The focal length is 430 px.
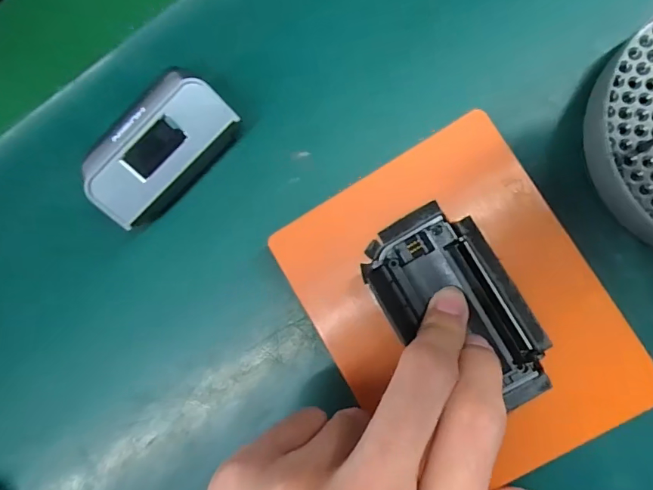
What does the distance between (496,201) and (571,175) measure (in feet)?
0.16

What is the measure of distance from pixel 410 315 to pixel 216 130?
0.12 m

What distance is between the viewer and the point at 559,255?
0.18m

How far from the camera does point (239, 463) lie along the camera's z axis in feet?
0.44

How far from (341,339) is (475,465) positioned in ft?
0.25

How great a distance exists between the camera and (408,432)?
0.411 ft

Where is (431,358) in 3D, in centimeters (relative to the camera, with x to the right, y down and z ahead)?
(3.4, 3.7, 13.9)

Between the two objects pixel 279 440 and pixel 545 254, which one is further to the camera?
pixel 545 254

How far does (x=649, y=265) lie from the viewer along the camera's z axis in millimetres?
185

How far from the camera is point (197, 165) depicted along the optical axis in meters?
0.21

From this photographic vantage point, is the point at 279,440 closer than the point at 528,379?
Yes

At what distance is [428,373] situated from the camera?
0.14 m

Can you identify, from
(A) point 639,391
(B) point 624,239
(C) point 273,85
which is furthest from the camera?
(C) point 273,85

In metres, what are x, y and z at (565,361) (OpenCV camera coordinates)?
(0.097, 0.047, 0.173)

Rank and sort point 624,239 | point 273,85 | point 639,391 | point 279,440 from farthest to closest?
point 273,85 → point 624,239 → point 639,391 → point 279,440

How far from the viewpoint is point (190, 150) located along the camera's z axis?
0.20 meters

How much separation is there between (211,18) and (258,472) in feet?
0.64

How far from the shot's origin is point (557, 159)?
20.1 centimetres

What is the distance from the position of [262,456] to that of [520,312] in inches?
4.52

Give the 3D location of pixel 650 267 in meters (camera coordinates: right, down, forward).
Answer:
(0.140, 0.010, 0.185)

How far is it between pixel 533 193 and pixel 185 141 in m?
0.15

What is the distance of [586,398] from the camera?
0.17 m

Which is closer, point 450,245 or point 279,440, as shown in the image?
point 279,440
